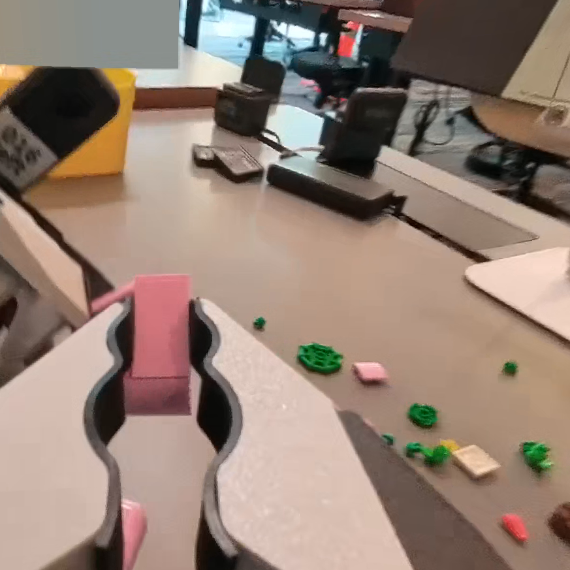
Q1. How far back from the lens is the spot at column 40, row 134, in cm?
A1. 28.2 cm

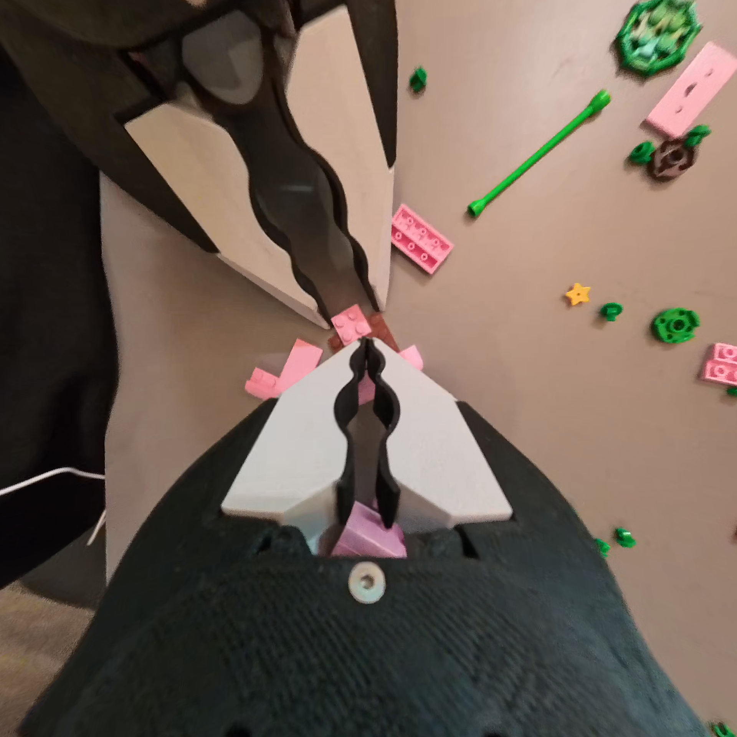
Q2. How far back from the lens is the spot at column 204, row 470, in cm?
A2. 7.3 cm

